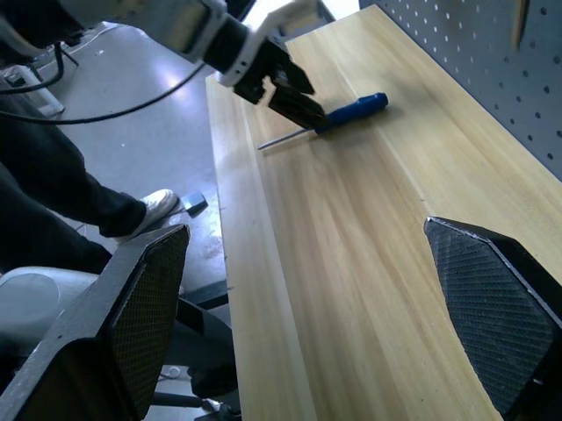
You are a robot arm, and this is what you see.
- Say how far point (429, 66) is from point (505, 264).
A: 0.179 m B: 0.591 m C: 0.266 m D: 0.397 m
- D
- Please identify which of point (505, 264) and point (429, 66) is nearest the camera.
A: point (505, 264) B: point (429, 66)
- A
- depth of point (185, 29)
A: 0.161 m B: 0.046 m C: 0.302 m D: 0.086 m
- C
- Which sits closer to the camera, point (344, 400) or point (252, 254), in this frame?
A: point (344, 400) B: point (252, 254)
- A
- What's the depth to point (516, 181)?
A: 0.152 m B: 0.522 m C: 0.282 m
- C
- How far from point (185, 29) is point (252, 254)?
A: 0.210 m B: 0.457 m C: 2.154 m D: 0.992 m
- A
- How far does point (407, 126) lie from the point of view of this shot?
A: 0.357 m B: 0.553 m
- A
